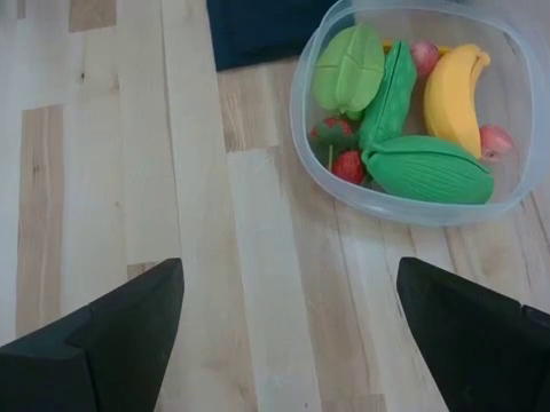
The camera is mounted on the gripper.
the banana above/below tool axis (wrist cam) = up: 0.043 m
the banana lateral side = right
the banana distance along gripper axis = 0.188 m
